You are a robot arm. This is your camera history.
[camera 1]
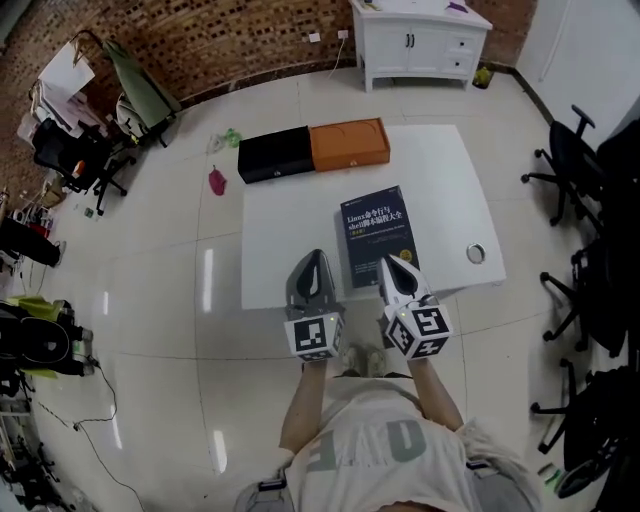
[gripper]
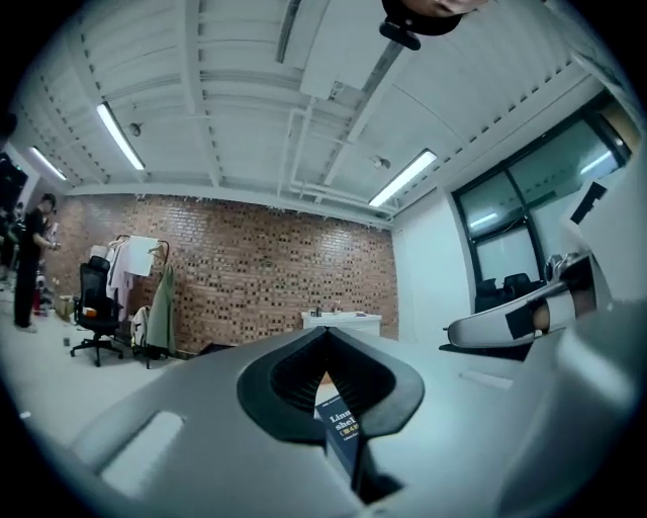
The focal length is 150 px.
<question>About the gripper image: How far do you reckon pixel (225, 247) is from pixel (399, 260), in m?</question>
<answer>2.97 meters</answer>
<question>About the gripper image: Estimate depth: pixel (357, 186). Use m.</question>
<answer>2.40 meters</answer>
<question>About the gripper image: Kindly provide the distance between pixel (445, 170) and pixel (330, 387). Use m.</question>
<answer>2.80 meters</answer>
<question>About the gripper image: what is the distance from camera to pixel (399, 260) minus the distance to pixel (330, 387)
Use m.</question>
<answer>2.38 meters</answer>
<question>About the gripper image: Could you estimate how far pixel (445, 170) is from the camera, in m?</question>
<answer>1.74 meters</answer>
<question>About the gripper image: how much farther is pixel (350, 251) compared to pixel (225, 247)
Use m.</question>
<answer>0.65 meters</answer>
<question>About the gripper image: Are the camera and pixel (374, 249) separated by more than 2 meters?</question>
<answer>yes</answer>
